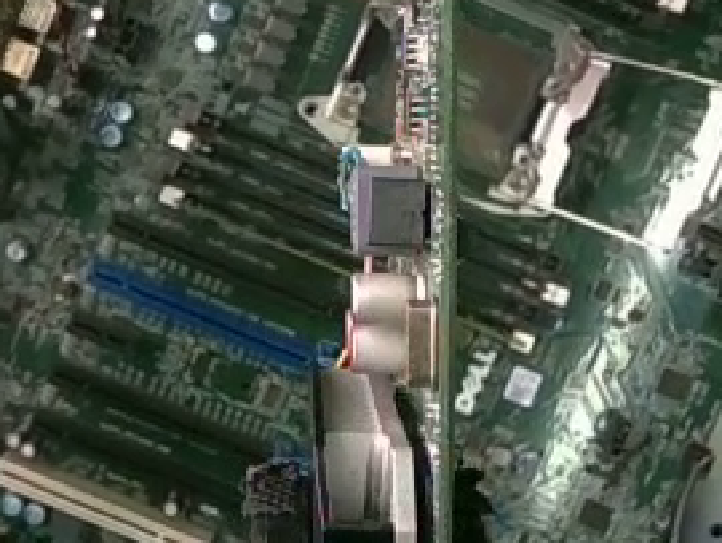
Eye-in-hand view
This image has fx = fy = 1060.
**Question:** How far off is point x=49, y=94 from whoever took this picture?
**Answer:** 0.386 metres

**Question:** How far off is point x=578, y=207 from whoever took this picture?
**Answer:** 0.402 metres

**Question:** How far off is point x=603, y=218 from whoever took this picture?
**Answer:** 0.403 metres

